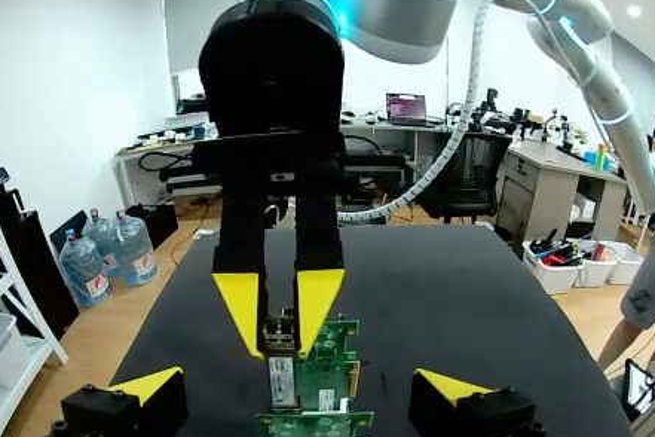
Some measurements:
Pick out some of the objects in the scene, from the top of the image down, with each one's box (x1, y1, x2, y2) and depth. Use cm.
- laptop: [386, 94, 428, 126], 231.4 cm
- black office chair: [419, 132, 512, 223], 166.0 cm
- large water bottle: [82, 208, 122, 276], 175.9 cm
- large water bottle: [117, 210, 157, 285], 182.5 cm
- large water bottle: [59, 229, 108, 306], 157.0 cm
- white storage bin: [523, 241, 584, 294], 138.0 cm

